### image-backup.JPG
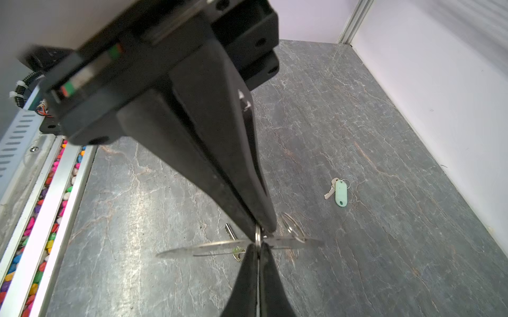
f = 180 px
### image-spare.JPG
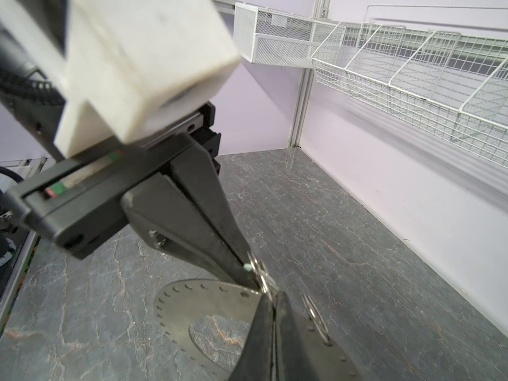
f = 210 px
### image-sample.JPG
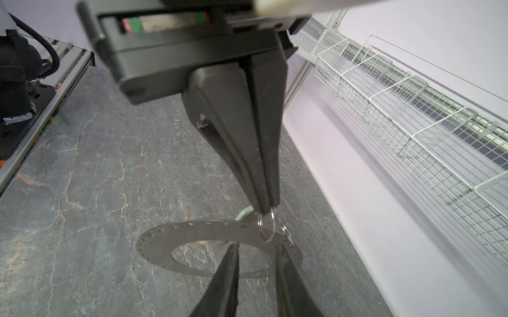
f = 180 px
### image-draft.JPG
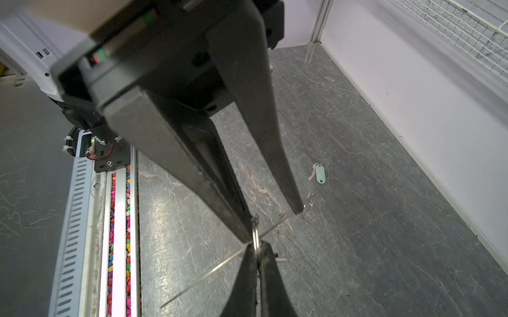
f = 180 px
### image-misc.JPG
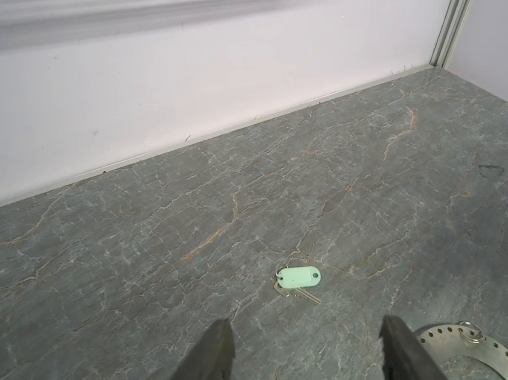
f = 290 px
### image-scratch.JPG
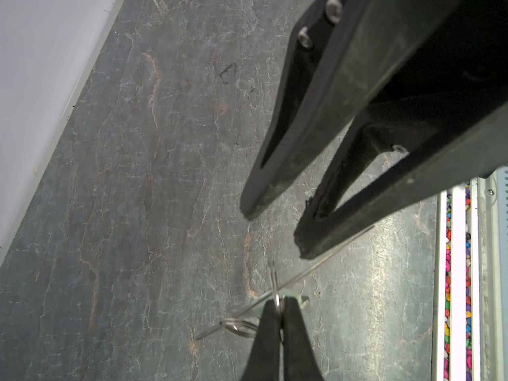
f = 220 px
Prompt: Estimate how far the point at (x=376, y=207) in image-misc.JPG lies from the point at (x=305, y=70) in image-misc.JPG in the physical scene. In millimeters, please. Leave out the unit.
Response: 307

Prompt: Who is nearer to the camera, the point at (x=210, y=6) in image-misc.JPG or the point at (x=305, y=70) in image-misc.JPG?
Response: point at (x=210, y=6) in image-misc.JPG

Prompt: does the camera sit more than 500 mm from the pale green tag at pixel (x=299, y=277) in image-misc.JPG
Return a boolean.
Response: false

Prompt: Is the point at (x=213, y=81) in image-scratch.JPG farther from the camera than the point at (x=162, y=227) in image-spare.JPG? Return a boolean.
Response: true

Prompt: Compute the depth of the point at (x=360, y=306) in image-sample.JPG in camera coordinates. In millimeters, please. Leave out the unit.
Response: 398

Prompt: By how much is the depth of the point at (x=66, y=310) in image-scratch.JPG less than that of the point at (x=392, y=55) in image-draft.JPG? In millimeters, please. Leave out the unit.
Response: 126

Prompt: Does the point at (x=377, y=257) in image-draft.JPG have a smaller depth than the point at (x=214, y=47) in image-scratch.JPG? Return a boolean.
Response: true

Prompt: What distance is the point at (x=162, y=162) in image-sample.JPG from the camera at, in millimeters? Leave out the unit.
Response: 410

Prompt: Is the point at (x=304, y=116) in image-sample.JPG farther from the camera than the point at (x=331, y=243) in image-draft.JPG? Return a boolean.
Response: true

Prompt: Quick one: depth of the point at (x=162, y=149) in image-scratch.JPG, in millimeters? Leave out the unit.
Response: 433

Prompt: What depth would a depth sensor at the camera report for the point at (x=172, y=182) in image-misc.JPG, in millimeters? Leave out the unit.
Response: 446

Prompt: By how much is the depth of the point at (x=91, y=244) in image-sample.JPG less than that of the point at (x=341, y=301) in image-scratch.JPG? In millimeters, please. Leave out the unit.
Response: 63

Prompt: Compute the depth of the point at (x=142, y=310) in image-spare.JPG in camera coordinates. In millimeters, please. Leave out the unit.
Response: 343

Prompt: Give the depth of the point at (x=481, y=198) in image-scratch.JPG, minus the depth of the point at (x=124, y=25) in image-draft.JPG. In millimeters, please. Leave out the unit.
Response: 261

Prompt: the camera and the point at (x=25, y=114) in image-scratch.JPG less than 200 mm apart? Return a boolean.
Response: false

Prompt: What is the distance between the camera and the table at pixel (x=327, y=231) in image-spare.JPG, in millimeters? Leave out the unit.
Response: 497

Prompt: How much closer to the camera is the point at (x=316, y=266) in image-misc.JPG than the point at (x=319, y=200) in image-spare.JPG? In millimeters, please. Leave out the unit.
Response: 248

